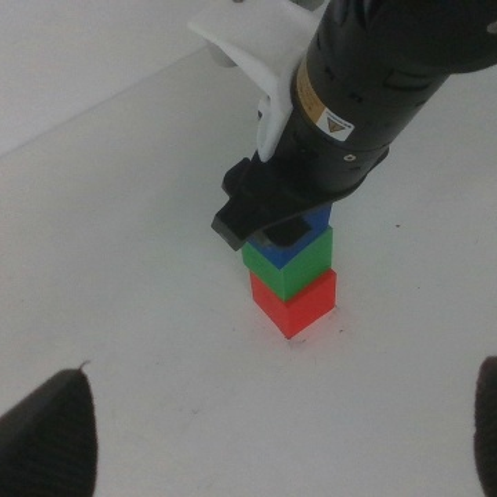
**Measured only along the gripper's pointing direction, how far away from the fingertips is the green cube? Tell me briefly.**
About 31.1 cm.

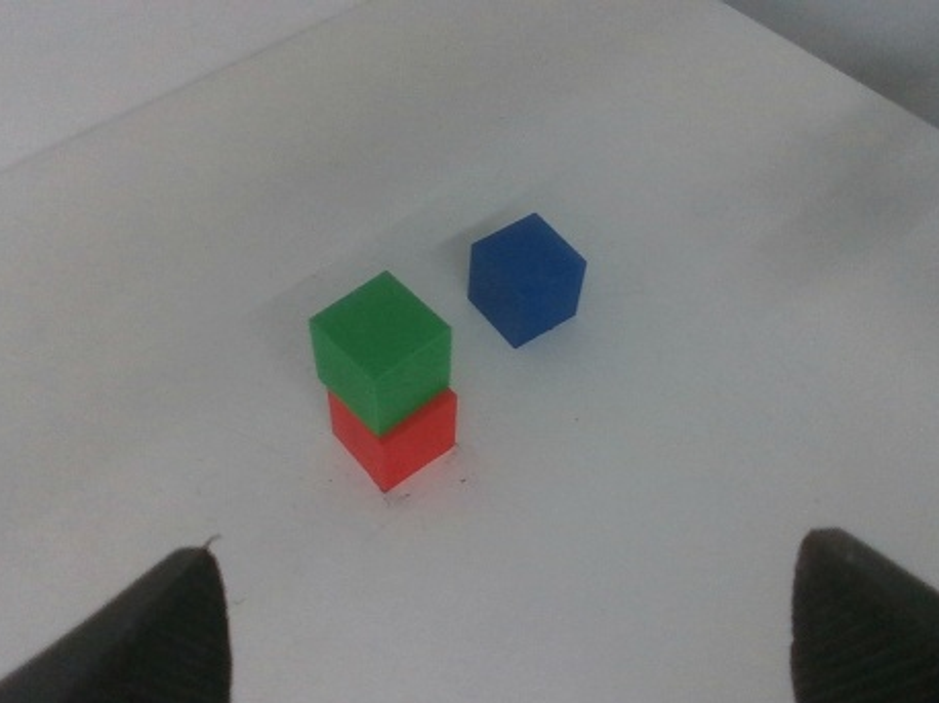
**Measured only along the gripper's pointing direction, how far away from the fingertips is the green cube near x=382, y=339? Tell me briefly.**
About 31.8 cm.

